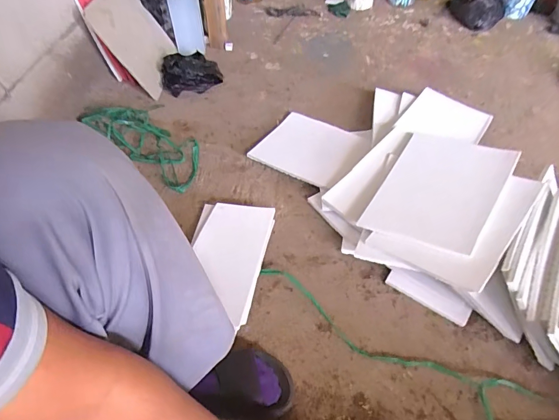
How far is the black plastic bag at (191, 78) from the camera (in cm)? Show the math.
Endpoints: (161, 75), (223, 75)
Physical span ~ 19.9 cm
Span in pixels = 223 - 161 = 62 px
Focal length ~ 370 px
Depth = focal length * physical span / span in pixels = 370 * 19.9 / 62 = 118.8 cm
